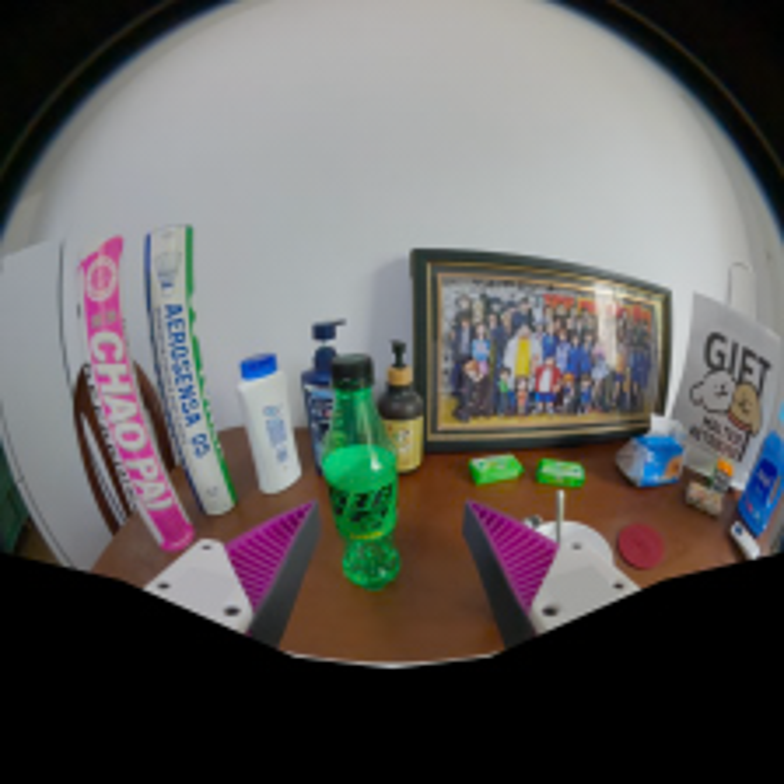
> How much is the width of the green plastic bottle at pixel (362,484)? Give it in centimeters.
around 5.8 cm
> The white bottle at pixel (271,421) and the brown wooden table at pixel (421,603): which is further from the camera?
the white bottle
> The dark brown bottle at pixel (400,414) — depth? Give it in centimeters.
around 44.4 cm
